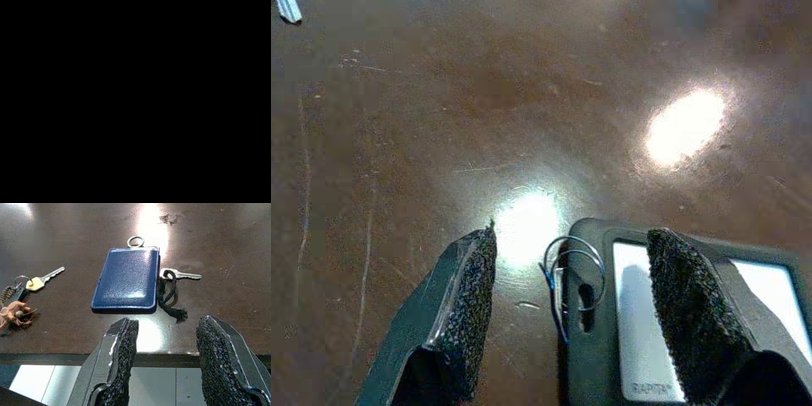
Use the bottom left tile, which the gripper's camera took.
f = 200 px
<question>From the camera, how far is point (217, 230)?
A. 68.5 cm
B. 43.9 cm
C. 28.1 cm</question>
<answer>C</answer>
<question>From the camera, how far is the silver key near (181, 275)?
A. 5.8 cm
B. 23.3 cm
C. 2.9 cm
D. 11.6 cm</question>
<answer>B</answer>
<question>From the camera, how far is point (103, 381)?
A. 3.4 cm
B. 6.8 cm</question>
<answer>B</answer>
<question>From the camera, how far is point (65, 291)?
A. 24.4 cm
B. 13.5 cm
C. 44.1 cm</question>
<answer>A</answer>
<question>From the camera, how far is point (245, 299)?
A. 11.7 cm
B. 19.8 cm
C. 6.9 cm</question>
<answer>B</answer>
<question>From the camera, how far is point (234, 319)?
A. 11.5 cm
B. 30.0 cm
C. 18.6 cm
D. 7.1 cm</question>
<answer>C</answer>
